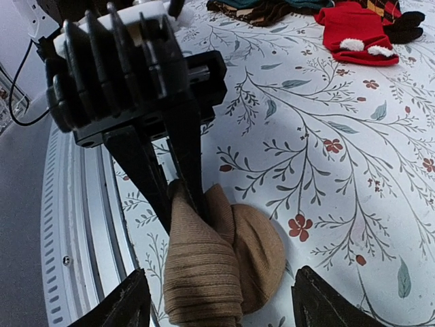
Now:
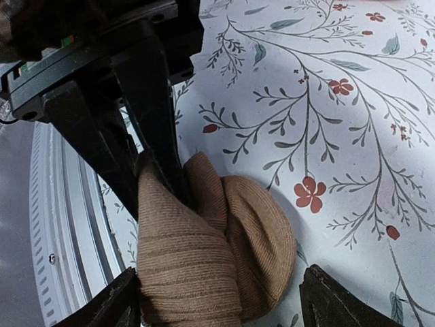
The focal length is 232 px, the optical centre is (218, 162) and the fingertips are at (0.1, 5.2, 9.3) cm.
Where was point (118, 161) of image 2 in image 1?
[159, 187]
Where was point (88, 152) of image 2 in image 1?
[138, 179]
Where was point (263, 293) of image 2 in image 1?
[258, 293]
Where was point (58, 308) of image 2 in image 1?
[66, 306]
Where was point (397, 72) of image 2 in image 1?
[380, 136]
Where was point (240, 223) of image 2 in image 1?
[243, 240]
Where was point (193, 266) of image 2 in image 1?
[211, 265]
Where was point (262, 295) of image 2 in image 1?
[258, 294]
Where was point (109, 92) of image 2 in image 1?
[148, 131]
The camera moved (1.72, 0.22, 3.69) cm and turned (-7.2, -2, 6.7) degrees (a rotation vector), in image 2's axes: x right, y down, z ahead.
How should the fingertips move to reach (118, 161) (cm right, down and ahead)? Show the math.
Match in image 1: (159, 187)
Lens distortion: too large to triangulate
Estimated depth ≈ 8.8 cm
Right of the camera ≈ -4.0 cm
Down from the camera ≈ 0.0 cm
From the fingertips = (right, down, depth) − fingertips = (-4.0, 0.0, 8.8) − (0.1, 5.2, 9.3) = (-4.1, -5.2, -0.5) cm
Between the fingers? no
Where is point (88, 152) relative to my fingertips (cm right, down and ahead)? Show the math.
Match in image 1: (138, 179)
Lens distortion: too large to triangulate
Estimated depth ≈ 8.2 cm
Right of the camera ≈ -5.2 cm
Down from the camera ≈ -0.4 cm
From the fingertips = (right, down, depth) − fingertips = (-5.2, -0.4, 8.2) − (0.1, 5.2, 9.3) = (-5.3, -5.6, -1.1) cm
Between the fingers? no
